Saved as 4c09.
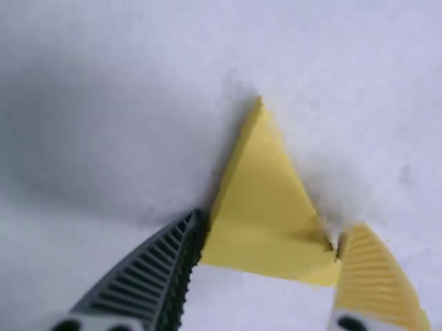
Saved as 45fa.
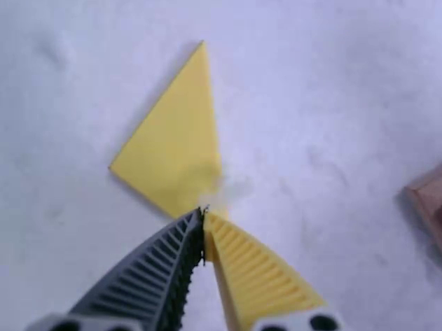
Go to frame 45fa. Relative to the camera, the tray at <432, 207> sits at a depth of 5.8 inches.
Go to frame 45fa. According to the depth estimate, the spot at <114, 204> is 5.8 inches from the camera.
